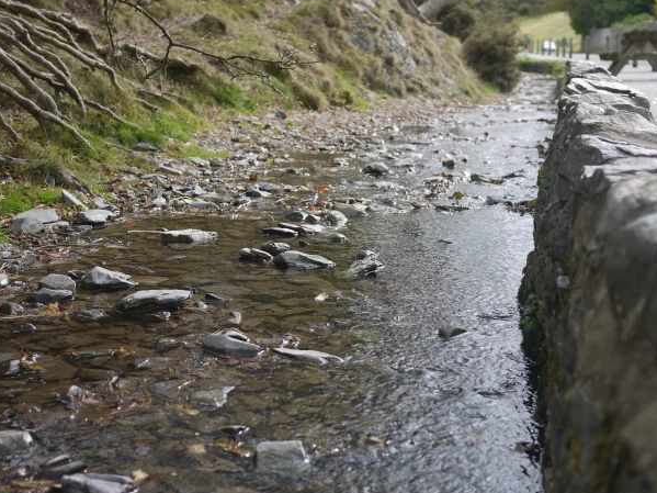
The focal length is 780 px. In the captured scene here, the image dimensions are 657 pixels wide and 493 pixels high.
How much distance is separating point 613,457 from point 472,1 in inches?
1402

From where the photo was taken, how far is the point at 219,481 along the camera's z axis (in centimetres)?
248

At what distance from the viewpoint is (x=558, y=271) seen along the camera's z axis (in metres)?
3.01

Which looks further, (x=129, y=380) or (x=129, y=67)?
(x=129, y=67)

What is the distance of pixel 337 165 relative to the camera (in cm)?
938

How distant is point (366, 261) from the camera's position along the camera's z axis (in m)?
5.02

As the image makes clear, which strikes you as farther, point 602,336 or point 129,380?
point 129,380

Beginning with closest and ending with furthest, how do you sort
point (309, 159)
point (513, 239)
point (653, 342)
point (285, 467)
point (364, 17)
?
point (653, 342) → point (285, 467) → point (513, 239) → point (309, 159) → point (364, 17)

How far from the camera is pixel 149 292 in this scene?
409 centimetres

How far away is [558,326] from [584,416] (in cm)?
84

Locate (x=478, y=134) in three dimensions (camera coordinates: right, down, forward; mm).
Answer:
(2555, -1902, 13159)

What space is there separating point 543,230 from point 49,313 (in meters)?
2.56

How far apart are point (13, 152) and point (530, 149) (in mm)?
7177

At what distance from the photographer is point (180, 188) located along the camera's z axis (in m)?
7.32

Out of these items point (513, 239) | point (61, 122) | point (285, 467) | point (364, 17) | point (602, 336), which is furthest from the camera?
point (364, 17)

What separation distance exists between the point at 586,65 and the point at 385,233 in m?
5.64

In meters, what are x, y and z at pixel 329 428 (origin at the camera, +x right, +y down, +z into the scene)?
(0.00, 0.66, 2.85)

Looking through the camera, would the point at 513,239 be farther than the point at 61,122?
No

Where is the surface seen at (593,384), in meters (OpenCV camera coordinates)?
(0.61, 0.32, 1.77)

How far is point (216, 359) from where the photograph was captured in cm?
344

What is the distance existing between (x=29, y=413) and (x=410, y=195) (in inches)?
202

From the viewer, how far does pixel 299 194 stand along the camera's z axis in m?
7.42

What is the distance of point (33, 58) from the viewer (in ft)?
24.6
